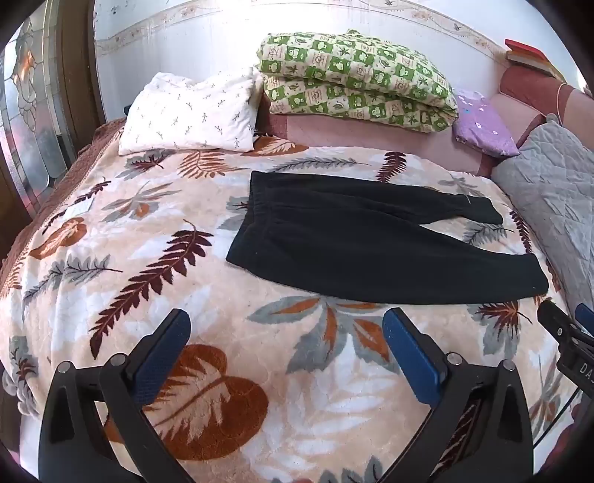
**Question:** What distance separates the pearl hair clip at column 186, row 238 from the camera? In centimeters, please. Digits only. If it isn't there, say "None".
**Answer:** None

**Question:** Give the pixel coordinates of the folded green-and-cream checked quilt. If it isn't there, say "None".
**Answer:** column 356, row 77

